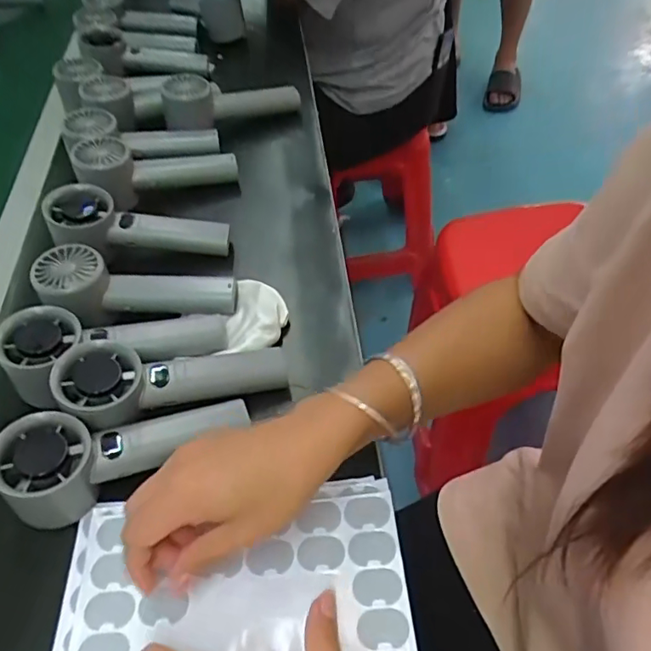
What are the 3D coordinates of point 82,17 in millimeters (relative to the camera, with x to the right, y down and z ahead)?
(-343, -435, 754)

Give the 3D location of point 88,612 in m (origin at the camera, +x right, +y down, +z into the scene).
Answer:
(-0.142, 0.173, 0.321)

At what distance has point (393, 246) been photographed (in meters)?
1.707

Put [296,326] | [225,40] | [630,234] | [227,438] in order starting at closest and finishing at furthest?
[630,234] → [227,438] → [296,326] → [225,40]

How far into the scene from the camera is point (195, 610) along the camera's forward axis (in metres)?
0.320

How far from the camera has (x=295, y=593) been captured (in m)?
0.323

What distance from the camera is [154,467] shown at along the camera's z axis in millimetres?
356

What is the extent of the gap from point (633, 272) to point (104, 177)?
484mm

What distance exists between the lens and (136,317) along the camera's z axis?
1.474ft

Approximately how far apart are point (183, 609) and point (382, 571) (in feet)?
0.399

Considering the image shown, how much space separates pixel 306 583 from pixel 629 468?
0.197 metres

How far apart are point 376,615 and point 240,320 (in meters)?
0.244

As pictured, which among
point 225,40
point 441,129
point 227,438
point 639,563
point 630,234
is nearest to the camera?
point 639,563

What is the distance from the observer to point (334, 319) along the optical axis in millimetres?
469

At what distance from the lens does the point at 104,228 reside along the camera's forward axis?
0.489m

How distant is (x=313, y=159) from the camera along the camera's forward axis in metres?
0.620

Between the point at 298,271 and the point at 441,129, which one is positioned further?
the point at 441,129

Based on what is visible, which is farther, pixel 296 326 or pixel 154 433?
pixel 296 326

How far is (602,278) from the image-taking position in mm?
280

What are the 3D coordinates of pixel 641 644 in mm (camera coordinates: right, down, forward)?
(137, 139, 232)

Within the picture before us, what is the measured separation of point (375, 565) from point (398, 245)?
4.744 feet

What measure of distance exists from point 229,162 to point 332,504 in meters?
0.391

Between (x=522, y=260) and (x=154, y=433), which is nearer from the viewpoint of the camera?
(x=154, y=433)
